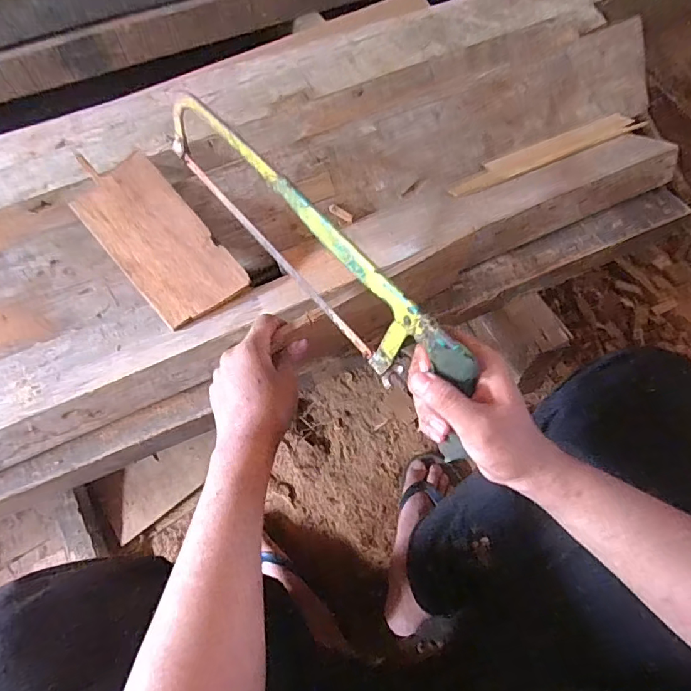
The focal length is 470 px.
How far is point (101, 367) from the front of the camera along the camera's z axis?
521 mm

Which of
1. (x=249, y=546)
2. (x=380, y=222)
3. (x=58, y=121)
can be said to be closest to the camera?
(x=249, y=546)

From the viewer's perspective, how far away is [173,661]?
283 mm

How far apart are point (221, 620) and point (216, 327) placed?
0.308m

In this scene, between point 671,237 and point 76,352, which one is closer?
point 76,352

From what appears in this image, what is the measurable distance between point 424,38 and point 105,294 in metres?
0.646

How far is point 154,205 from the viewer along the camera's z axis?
1.853 feet

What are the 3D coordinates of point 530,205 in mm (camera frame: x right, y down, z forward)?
(235, -178, 598)

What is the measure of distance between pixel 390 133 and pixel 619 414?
0.457 m

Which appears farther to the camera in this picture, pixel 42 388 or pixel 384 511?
pixel 384 511

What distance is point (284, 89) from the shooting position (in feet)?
2.424

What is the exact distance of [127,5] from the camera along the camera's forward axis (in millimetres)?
914

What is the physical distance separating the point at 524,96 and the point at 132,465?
85.2 centimetres

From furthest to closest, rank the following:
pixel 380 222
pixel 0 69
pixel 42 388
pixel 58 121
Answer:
pixel 0 69, pixel 58 121, pixel 380 222, pixel 42 388

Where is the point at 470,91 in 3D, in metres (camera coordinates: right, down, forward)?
(0.178, -0.361, 0.668)

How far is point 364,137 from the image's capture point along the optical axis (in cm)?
63.9

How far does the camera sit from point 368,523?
75.5 centimetres

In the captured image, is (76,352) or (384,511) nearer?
(76,352)

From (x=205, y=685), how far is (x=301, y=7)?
118.4cm

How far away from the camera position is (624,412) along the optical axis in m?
0.454

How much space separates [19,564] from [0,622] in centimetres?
54.1

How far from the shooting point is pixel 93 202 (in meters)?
0.557

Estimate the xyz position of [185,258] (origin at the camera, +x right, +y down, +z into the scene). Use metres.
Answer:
(-0.190, -0.103, 0.556)
